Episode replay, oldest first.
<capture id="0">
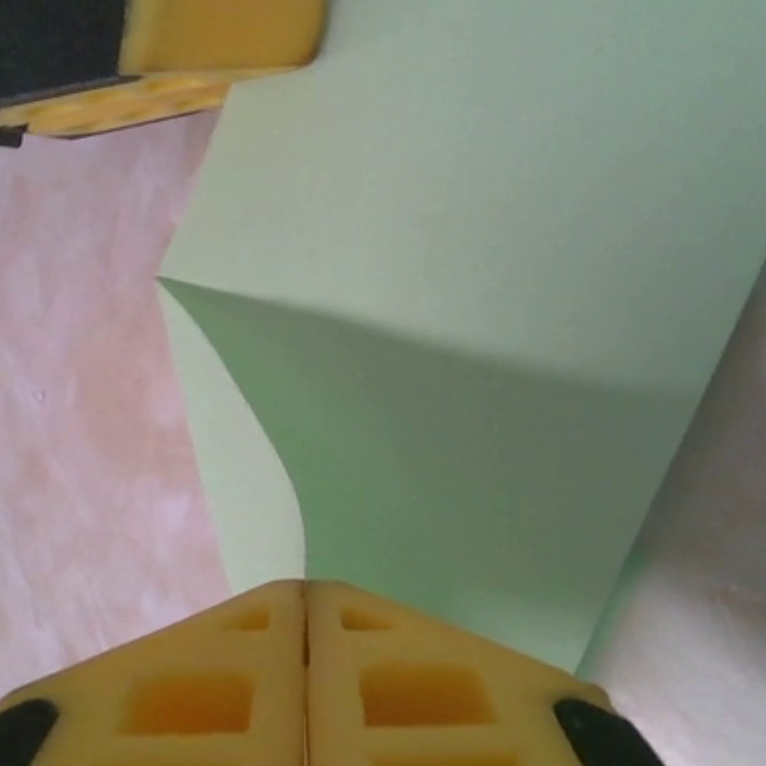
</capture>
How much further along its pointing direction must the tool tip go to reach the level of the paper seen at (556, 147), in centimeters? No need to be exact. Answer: ~6 centimeters
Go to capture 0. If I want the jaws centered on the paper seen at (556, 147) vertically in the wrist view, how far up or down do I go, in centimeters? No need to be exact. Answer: 5 centimeters up
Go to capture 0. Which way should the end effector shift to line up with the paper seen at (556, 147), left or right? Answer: right
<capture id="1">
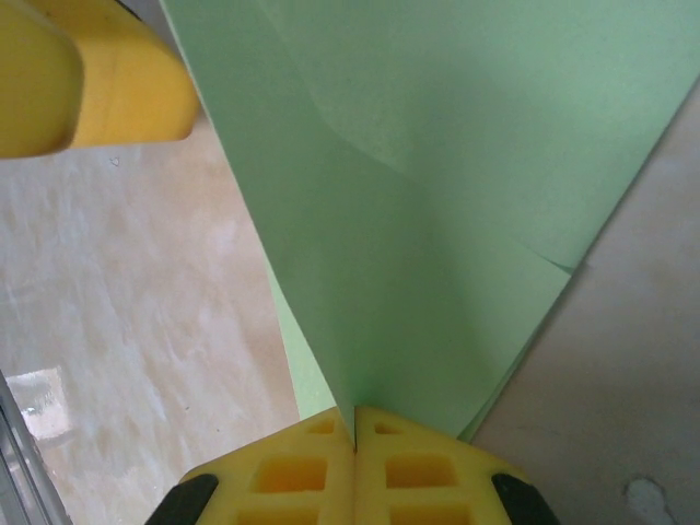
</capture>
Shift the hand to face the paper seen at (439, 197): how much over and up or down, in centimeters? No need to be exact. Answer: 2 centimeters right and 5 centimeters up
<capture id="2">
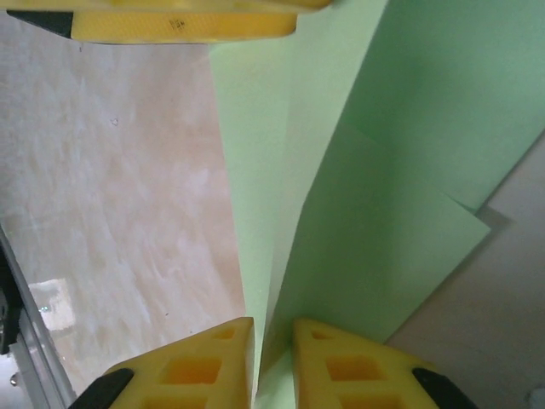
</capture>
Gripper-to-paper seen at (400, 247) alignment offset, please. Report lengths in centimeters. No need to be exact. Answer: 3 centimeters right and 3 centimeters up
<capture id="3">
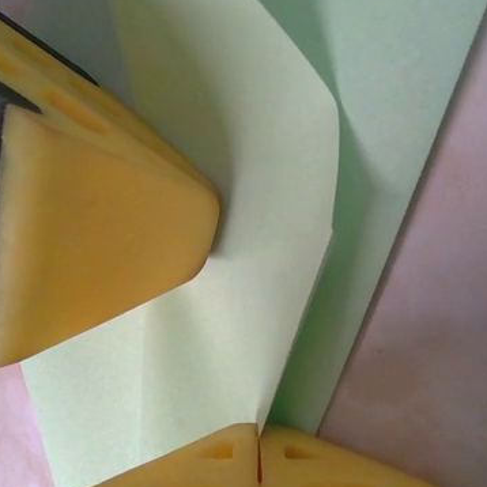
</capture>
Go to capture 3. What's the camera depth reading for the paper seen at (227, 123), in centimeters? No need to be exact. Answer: ~9 centimeters
